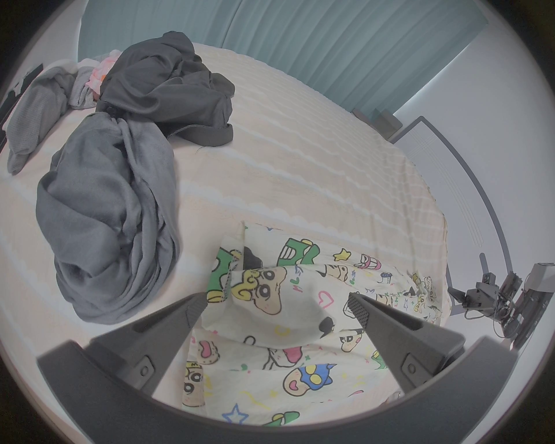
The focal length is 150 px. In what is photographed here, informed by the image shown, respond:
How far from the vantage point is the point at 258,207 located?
0.175 m

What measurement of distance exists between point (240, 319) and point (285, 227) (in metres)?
0.113

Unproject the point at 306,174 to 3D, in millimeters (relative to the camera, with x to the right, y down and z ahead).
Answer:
(51, -83, 250)

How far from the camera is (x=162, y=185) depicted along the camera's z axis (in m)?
0.101

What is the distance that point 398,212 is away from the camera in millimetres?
417

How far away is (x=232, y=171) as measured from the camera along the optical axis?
181 millimetres

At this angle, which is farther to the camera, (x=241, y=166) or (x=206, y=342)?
(x=241, y=166)

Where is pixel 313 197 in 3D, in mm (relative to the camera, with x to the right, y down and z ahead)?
(57, -39, 230)

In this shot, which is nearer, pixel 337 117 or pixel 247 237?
pixel 247 237

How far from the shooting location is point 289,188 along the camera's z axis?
0.702 feet

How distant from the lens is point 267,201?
0.186 metres

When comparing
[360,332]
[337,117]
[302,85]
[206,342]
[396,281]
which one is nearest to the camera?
[206,342]

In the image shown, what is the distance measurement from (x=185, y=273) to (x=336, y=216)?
221 mm

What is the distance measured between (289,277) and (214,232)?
8.2 cm

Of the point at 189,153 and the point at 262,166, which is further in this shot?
the point at 262,166

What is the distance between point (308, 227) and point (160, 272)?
0.560ft

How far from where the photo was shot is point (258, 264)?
0.124m

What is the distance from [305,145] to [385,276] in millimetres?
290

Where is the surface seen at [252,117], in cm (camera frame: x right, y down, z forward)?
(-5.0, -21.3, 26.4)

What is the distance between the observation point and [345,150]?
0.412m

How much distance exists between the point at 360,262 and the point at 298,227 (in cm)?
9.1

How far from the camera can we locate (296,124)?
33.8 centimetres

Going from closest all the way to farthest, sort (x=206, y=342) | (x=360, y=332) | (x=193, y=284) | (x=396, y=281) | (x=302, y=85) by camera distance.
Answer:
(x=206, y=342) → (x=193, y=284) → (x=360, y=332) → (x=396, y=281) → (x=302, y=85)
